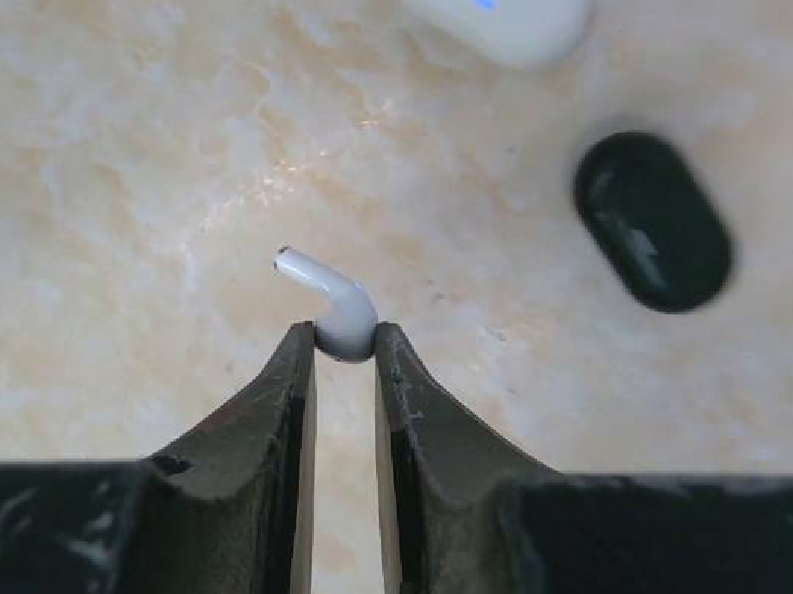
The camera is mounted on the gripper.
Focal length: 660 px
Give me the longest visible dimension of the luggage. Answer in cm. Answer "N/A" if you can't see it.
N/A
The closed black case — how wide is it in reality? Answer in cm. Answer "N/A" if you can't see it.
4 cm
